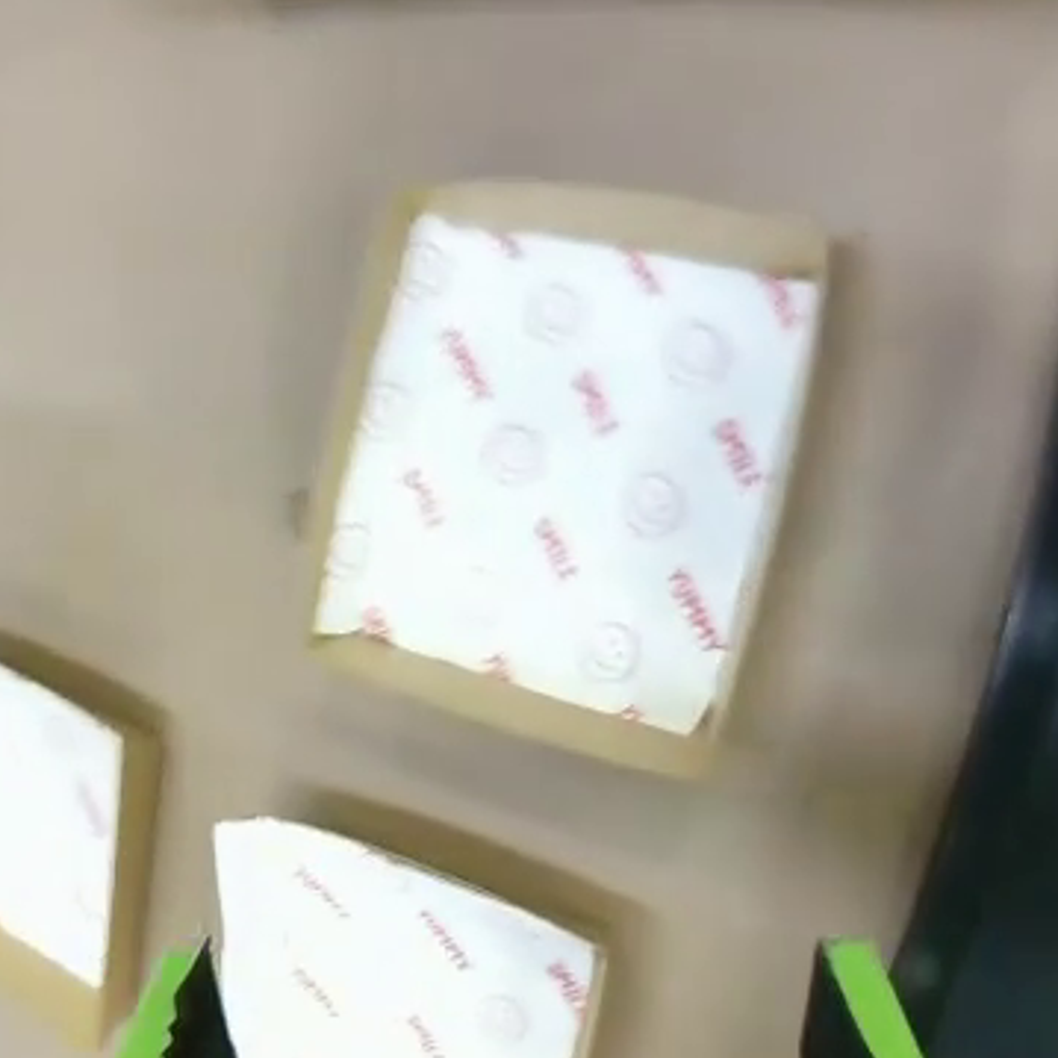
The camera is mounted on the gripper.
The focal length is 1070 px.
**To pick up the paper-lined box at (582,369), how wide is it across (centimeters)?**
Probably around 13.4 centimeters.

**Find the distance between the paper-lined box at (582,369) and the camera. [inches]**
The paper-lined box at (582,369) sits about 11.9 inches away.

